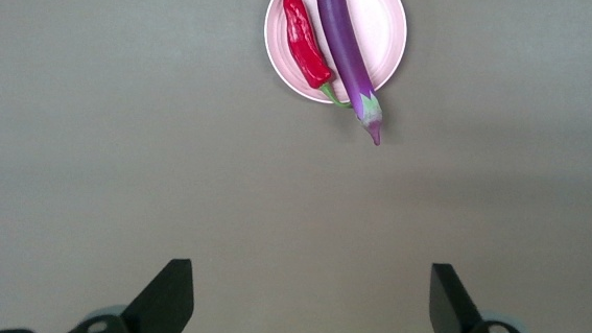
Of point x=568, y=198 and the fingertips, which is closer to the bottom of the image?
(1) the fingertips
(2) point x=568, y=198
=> 1
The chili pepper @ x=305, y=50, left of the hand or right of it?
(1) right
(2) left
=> 2
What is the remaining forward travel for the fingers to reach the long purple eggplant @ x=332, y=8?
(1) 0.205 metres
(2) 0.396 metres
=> 2
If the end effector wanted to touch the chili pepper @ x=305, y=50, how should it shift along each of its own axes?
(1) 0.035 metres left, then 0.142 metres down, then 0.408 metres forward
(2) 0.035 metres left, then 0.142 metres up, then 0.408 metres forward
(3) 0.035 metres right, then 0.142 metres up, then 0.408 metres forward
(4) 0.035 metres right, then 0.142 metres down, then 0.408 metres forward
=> 2
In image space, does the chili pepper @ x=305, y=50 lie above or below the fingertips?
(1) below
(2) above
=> 2
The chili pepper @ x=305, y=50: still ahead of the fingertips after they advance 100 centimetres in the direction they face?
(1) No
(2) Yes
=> 1
